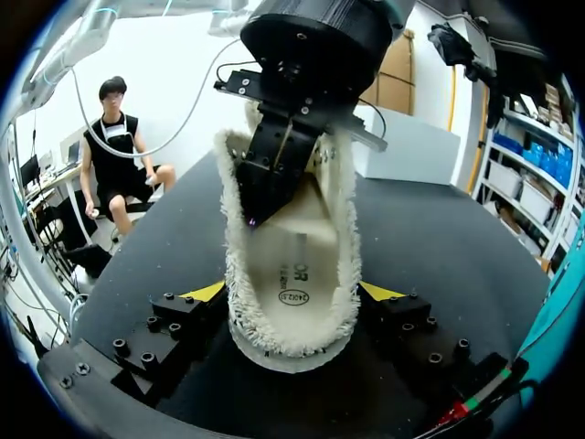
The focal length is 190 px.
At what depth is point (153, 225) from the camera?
0.192 metres

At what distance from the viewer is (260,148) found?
0.131 metres

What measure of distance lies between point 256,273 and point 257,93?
0.120m

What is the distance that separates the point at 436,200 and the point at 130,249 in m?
0.478

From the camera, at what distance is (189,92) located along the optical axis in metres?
1.124

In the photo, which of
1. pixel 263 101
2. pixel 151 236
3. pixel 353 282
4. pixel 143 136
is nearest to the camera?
pixel 353 282

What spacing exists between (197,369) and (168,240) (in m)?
0.139

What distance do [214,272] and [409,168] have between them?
409 mm

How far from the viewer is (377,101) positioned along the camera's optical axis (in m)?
1.188

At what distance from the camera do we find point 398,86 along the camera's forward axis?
3.688 ft

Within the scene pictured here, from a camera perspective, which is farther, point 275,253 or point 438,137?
point 438,137

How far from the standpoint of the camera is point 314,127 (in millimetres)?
118

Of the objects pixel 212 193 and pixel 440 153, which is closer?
pixel 212 193

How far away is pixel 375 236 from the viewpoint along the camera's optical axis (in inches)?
7.82

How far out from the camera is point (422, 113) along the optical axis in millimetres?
1167

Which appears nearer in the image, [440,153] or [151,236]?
[151,236]

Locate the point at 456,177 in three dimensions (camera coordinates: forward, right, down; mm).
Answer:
(1321, 1531, -373)

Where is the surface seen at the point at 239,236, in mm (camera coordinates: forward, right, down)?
(101, -30, 10)

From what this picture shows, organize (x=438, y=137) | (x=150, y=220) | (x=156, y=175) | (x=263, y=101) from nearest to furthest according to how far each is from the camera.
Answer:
1. (x=263, y=101)
2. (x=150, y=220)
3. (x=438, y=137)
4. (x=156, y=175)

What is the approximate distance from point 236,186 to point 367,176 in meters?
0.310

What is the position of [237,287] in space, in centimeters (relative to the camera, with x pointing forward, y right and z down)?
(8.5, -2.7, 3.3)

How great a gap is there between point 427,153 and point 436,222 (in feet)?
0.687

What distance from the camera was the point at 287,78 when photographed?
9.7 cm
